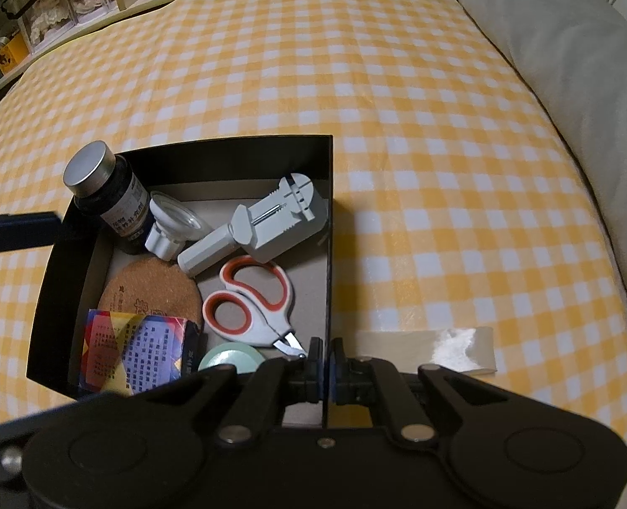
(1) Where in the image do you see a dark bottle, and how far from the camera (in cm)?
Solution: (109,194), 17.3 cm
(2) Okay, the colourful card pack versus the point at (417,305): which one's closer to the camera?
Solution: The colourful card pack.
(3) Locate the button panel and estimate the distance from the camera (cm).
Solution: I can't find the button panel in this picture.
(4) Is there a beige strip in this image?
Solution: Yes.
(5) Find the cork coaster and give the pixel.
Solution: (150,291)
